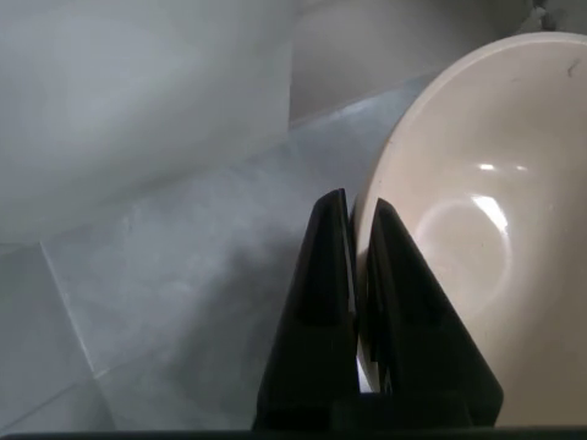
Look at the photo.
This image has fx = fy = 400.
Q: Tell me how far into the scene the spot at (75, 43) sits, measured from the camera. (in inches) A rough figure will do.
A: 9 in.
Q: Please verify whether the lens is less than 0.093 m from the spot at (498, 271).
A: No.
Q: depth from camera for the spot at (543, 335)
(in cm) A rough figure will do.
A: 15 cm.
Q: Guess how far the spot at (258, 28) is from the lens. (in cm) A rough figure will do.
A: 29 cm.
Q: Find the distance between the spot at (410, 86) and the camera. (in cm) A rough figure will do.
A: 71 cm.
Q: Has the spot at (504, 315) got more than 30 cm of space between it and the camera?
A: No.
